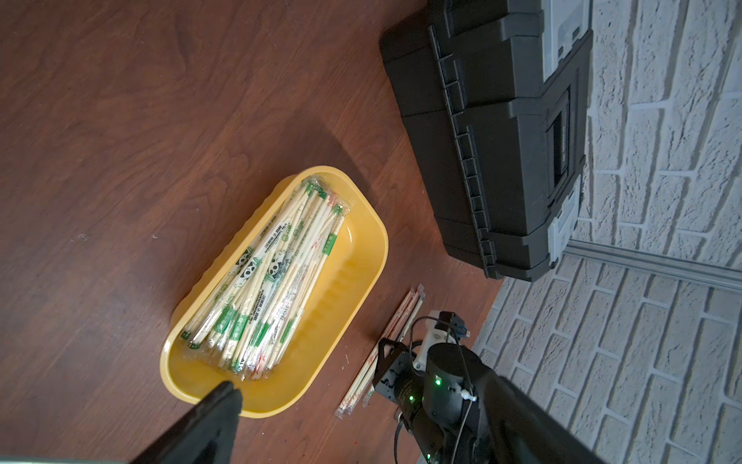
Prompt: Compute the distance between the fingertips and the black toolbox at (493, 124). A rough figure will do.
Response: 30 centimetres

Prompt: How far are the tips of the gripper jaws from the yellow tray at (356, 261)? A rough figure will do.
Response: 27 centimetres

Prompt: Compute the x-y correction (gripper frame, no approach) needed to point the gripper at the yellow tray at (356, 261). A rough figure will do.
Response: left 1 centimetre, down 11 centimetres

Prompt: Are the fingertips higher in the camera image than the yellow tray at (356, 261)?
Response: no

